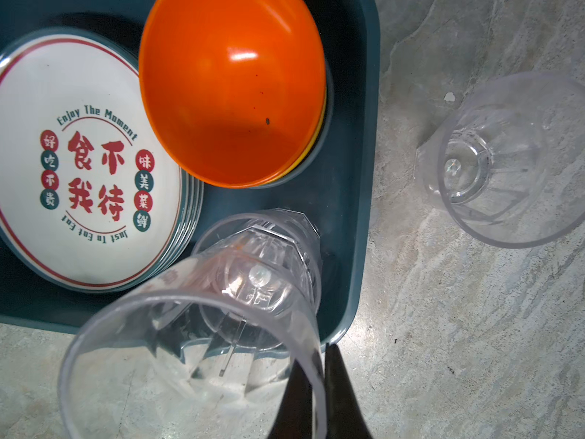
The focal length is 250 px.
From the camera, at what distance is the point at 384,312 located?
23.2 cm

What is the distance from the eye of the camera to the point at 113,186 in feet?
0.773

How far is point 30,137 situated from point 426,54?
1.149ft

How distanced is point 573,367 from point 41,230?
0.506 metres

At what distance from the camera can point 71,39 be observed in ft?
0.668

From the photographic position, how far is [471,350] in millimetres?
220

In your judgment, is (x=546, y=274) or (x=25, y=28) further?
(x=25, y=28)

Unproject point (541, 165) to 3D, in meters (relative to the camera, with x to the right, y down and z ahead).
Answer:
(0.208, -0.043, 0.185)

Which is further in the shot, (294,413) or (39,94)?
(39,94)

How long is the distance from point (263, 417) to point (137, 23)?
11.37 inches

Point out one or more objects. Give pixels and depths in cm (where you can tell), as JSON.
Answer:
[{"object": "plastic bin", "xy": [370, 113], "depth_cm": 14.1}, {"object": "loose tumbler", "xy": [519, 159], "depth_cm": 18.8}, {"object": "held tumbler", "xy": [147, 361]}]

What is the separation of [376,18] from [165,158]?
0.592ft

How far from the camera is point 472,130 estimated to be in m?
0.191

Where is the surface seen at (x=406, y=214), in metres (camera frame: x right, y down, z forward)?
(0.104, -0.004, 0.214)

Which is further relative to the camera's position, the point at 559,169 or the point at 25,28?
the point at 25,28

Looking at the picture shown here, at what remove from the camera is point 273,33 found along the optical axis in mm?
142

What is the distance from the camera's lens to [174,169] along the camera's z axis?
0.207 metres

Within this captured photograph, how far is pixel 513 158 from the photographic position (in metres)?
0.189
